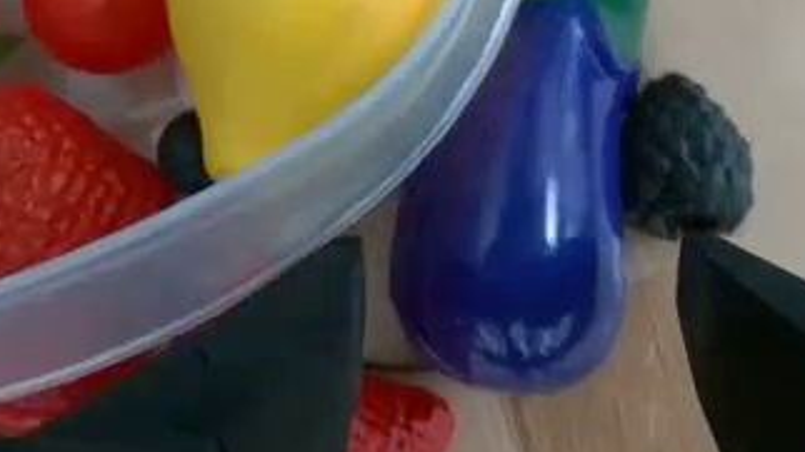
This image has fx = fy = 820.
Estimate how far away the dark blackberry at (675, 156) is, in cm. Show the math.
Actual size ~ 2.0 cm
Opposite edges: (623, 156), (751, 156)
Size in pixels = 751 - 623 = 128 px
Distance = focal length * actual size / size in pixels = 820 * 2.0 / 128 = 12.8 cm
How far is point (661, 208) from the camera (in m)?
0.123
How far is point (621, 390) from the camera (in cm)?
13.7
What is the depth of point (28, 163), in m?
0.116
